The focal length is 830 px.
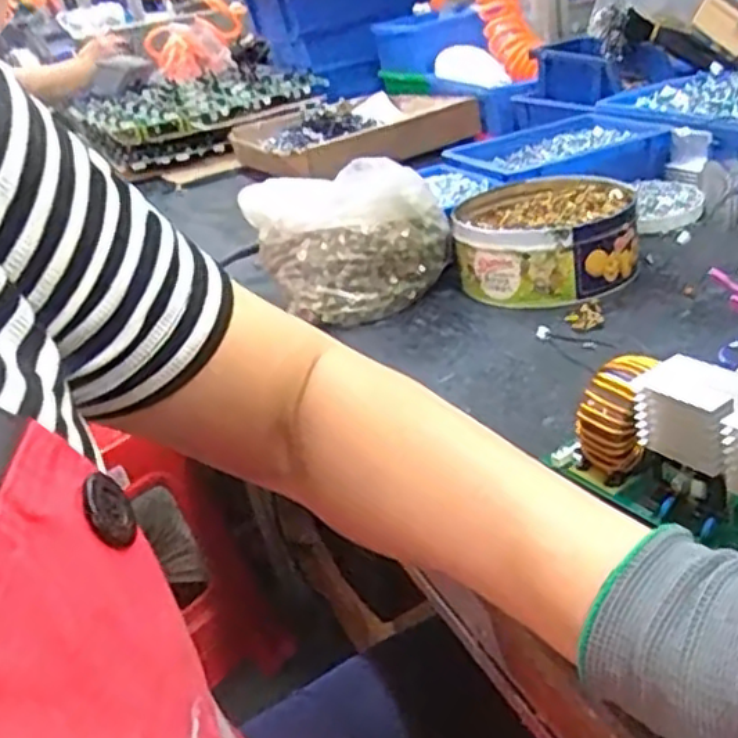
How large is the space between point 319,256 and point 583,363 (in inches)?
9.62

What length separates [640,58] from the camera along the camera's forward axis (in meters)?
1.016

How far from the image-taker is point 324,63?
1544 mm

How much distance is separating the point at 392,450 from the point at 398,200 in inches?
14.74

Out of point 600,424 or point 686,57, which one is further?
point 686,57

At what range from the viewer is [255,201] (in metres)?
0.713

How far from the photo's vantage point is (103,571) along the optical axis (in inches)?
9.74

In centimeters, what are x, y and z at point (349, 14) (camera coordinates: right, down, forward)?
(-2.8, -62.2, 151.6)

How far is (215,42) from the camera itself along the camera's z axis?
1.824 meters

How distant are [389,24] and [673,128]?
0.787 meters

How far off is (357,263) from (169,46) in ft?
4.435

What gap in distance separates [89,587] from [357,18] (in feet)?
4.733

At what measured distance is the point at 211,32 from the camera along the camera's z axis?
1.819 metres

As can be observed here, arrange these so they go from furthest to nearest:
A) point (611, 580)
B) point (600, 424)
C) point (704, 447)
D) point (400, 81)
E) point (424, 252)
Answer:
point (400, 81), point (424, 252), point (600, 424), point (704, 447), point (611, 580)

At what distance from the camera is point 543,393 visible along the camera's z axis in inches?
20.39

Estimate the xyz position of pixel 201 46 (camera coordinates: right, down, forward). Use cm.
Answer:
(-33.9, -66.8, 182.7)

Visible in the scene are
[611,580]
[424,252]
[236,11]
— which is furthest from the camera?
[236,11]

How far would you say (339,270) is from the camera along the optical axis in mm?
671

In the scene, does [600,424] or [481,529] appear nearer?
[481,529]

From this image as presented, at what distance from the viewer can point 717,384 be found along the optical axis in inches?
13.77

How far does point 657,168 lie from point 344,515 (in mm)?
616

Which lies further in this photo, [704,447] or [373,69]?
[373,69]

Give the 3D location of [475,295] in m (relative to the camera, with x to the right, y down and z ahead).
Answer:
(0.089, -0.060, 0.678)
